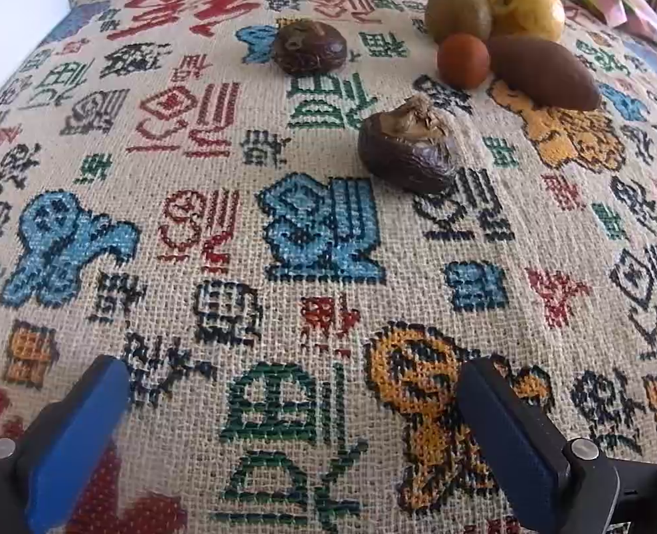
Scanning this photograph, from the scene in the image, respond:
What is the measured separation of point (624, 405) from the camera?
111 millimetres

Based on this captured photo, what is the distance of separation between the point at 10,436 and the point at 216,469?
0.068 meters

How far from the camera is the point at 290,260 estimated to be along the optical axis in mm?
137

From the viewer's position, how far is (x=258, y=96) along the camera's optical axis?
19.0 centimetres

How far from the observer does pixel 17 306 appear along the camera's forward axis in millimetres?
116

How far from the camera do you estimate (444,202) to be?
15.7 cm

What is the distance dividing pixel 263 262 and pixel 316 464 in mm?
67

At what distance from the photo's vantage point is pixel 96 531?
0.268 feet

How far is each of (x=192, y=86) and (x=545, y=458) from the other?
0.218 meters

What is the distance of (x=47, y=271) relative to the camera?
125mm

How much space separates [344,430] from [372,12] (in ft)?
0.930

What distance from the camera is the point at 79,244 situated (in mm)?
133

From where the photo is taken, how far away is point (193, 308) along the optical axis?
0.124 m

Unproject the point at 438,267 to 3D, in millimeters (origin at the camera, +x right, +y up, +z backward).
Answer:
(38, -1, -140)

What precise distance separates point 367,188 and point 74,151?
0.137 meters

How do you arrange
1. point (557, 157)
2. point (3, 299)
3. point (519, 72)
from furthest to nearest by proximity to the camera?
point (519, 72), point (557, 157), point (3, 299)

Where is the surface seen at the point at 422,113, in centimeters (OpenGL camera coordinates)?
(3.6, 5.7, -14.5)

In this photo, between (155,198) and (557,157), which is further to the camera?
(557,157)

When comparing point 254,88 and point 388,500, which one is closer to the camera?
point 388,500

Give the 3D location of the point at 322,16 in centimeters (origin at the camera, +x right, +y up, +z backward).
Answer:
(-0.1, 17.8, -25.5)

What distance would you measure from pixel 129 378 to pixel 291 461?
0.174 ft

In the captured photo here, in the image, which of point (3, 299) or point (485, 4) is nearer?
point (3, 299)

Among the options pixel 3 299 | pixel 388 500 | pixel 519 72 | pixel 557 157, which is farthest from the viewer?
pixel 519 72
